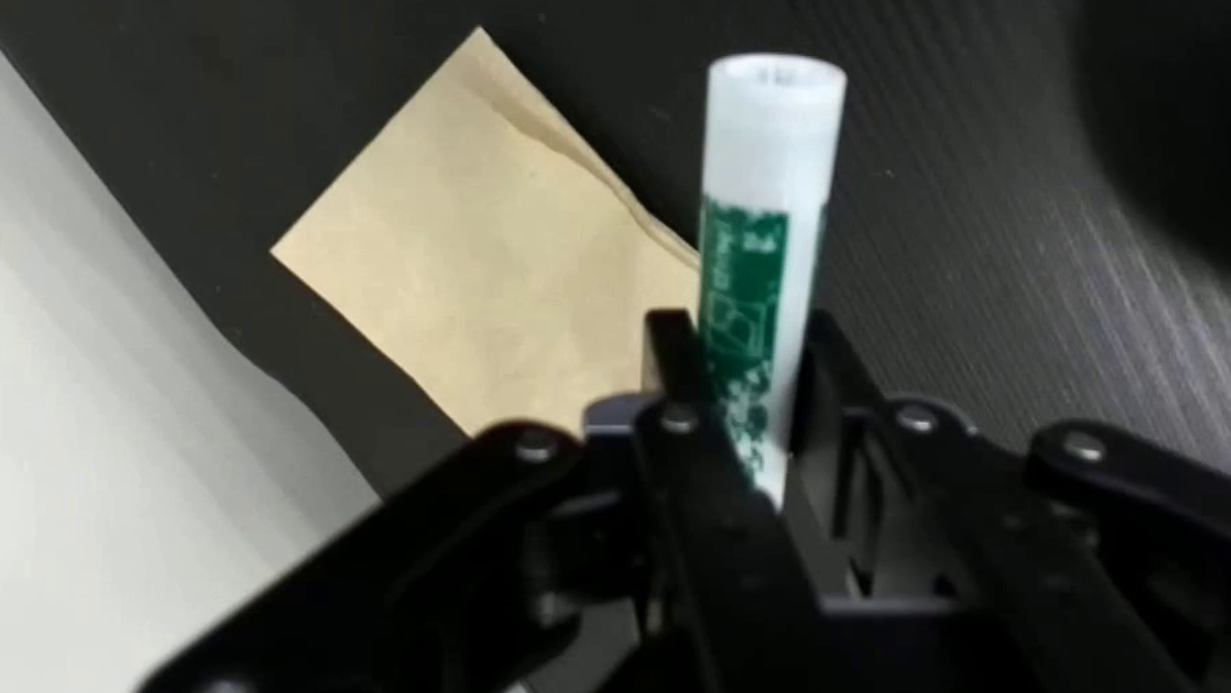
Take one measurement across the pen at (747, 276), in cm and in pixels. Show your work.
Real size ≈ 1.5 cm
Edge pixels: (701, 270), (811, 285)
Size in the image = √((811 - 701)² + (285 - 270)²) = 111 px
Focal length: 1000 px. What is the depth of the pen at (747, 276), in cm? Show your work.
Distance from the camera = focal length × real size / size in the image = 1000 × 1.5 / 111 = 13.5 cm
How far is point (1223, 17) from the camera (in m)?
0.245
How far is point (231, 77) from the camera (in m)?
0.314
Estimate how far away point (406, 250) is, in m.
0.322
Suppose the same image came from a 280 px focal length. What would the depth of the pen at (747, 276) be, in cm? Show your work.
Distance from the camera = focal length × real size / size in the image = 280 × 1.5 / 111 = 3.8 cm
